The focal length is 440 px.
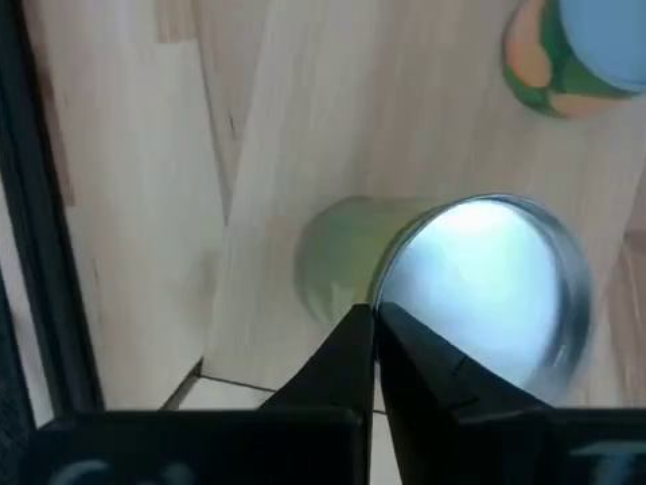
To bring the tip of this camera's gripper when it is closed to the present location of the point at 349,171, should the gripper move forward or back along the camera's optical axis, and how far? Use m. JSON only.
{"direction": "forward", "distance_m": 0.102}

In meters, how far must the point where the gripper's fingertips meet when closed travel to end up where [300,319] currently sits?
0.11

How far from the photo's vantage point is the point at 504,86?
0.673 ft

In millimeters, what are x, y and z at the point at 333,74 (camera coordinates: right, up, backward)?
(5, 79, -206)

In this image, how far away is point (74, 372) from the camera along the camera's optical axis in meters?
0.26

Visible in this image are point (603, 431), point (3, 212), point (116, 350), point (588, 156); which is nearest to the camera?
point (603, 431)

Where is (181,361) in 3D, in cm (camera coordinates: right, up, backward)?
(-8.8, -7.4, -27.0)

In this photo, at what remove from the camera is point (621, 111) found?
0.20 m

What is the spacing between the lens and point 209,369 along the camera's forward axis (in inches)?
8.78

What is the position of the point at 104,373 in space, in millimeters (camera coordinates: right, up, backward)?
(-136, -81, -271)

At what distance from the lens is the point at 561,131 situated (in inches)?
8.13

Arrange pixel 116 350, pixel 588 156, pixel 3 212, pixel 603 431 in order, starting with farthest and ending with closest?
1. pixel 116 350
2. pixel 3 212
3. pixel 588 156
4. pixel 603 431

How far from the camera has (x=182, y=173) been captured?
25.7 cm

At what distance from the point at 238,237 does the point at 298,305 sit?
0.04 m

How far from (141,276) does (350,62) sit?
0.563 feet

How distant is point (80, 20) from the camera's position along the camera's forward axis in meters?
0.25

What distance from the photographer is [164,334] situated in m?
0.27

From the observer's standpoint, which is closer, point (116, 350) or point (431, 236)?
point (431, 236)

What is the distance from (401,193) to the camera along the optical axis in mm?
211

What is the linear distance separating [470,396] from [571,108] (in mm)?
173

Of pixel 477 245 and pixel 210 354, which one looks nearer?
pixel 477 245

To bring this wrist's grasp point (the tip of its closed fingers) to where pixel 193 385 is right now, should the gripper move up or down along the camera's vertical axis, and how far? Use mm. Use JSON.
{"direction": "down", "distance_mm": 53}

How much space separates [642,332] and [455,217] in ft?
0.76

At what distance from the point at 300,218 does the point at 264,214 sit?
0.02 m

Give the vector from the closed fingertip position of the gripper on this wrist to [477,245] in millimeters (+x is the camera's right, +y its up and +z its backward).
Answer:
(26, 20, -1)

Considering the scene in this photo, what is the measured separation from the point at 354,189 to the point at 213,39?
0.12 meters

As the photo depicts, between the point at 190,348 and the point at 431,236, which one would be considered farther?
the point at 190,348
